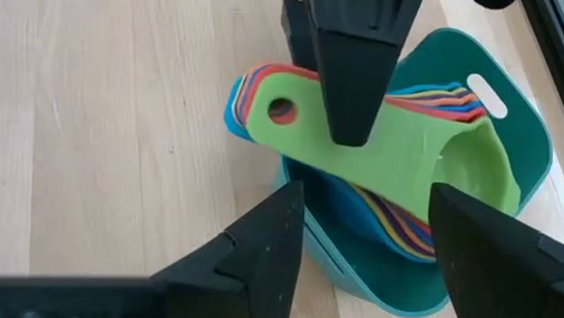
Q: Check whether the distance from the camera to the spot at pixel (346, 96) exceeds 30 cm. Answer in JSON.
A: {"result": false}
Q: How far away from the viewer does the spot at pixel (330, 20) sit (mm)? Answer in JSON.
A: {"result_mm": 121}
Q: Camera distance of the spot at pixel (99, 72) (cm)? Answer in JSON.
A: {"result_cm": 22.4}
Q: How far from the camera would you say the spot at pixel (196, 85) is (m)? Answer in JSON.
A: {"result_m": 0.237}
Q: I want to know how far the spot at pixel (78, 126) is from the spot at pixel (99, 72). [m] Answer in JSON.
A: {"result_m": 0.033}
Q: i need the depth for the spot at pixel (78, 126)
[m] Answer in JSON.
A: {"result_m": 0.213}
